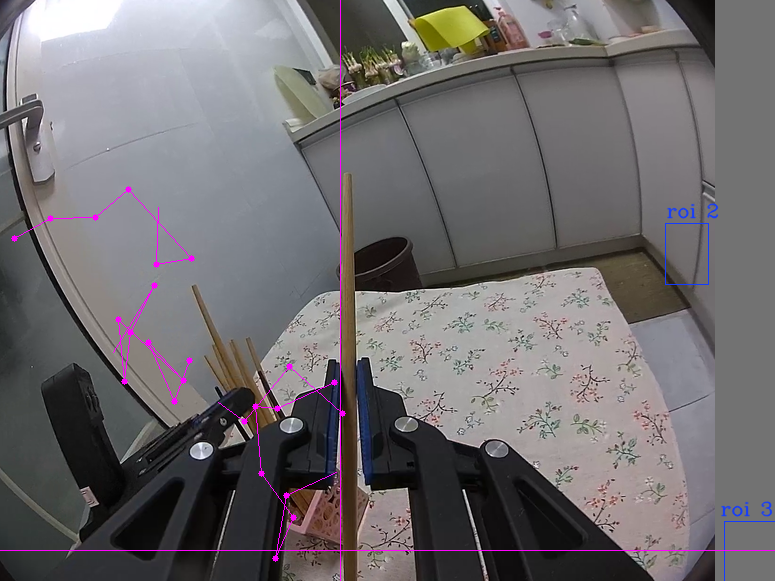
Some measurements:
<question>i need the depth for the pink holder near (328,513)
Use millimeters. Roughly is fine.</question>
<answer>200 mm</answer>
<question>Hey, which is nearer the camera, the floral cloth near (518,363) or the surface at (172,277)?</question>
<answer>the floral cloth near (518,363)</answer>
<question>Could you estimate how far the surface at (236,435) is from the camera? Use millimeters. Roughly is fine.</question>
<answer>387 mm</answer>
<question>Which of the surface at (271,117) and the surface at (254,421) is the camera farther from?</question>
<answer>the surface at (271,117)</answer>
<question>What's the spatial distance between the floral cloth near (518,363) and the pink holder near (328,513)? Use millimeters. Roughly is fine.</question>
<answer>289 mm</answer>
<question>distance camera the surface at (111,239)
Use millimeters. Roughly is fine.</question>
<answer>392 mm</answer>
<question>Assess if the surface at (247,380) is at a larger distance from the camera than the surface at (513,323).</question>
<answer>nope</answer>
